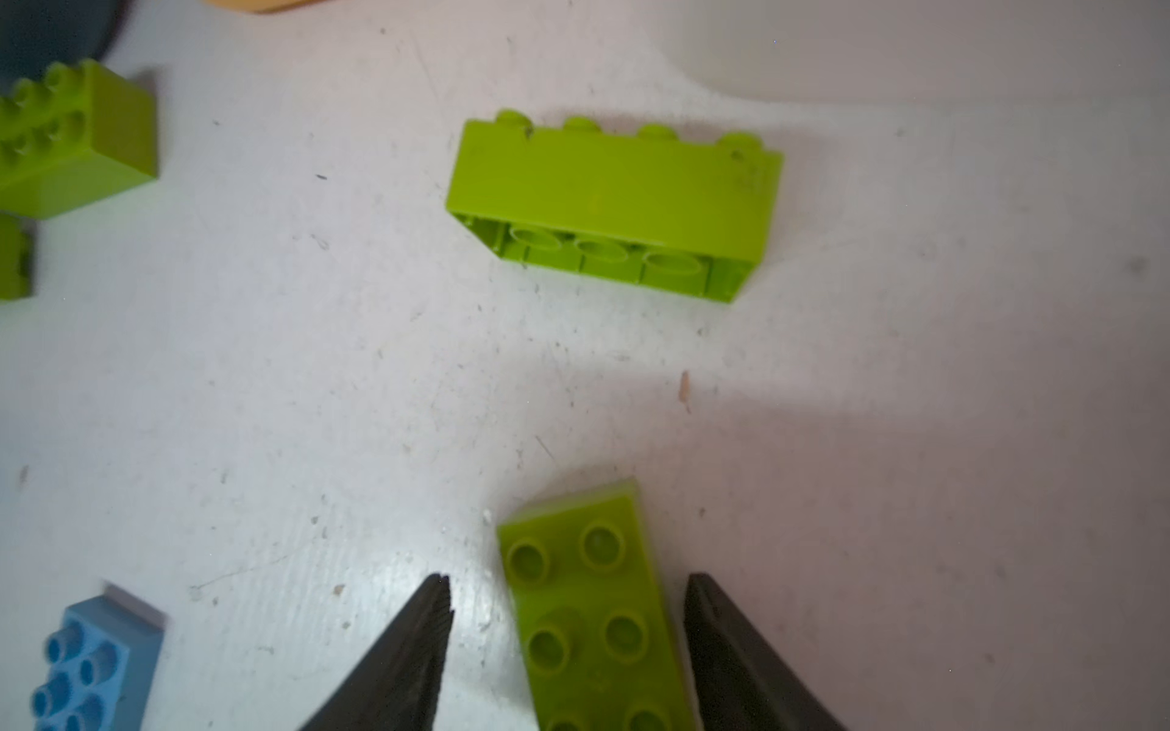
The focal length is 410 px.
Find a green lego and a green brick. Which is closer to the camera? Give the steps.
Green lego: at (79, 153), depth: about 13.5 cm
Green brick: at (648, 209), depth: about 7.6 cm
Comparison: 7.6 < 13.5
Closer: green brick
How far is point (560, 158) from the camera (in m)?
0.081
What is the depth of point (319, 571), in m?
0.123
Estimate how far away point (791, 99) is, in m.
0.098
